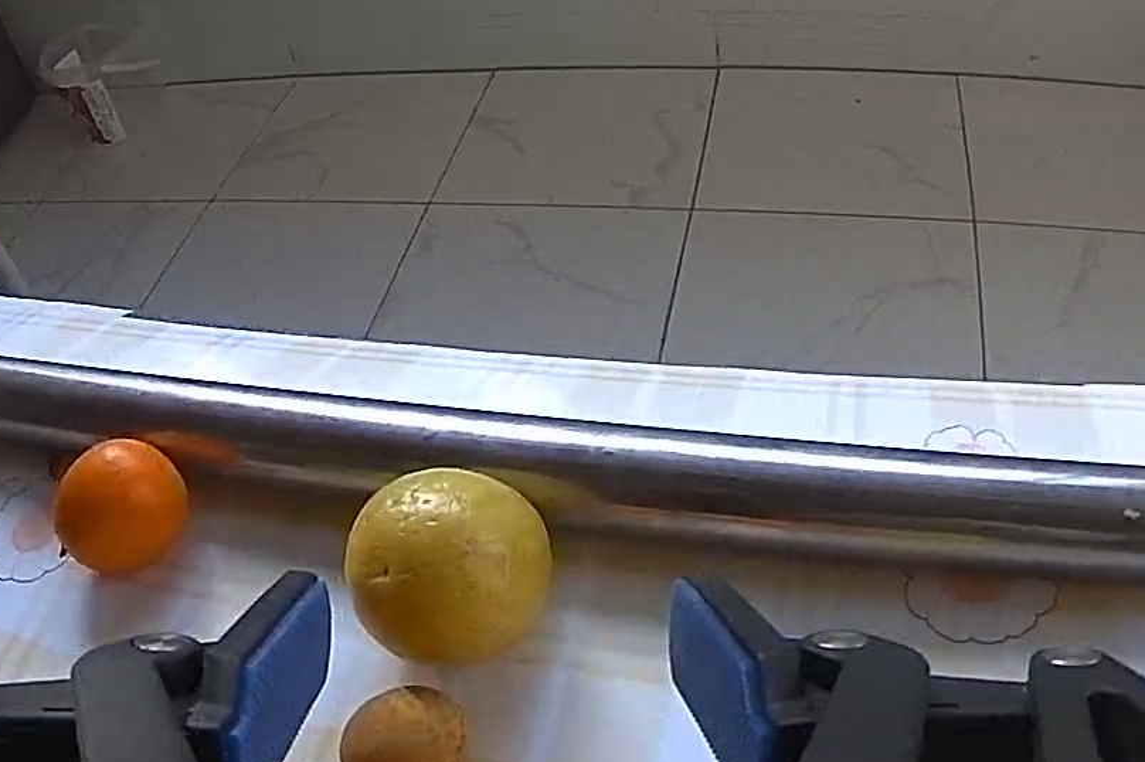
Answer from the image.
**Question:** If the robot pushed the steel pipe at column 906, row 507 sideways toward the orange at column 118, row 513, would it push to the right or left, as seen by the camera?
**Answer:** Left

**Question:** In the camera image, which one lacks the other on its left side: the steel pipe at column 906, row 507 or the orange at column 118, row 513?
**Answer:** The orange

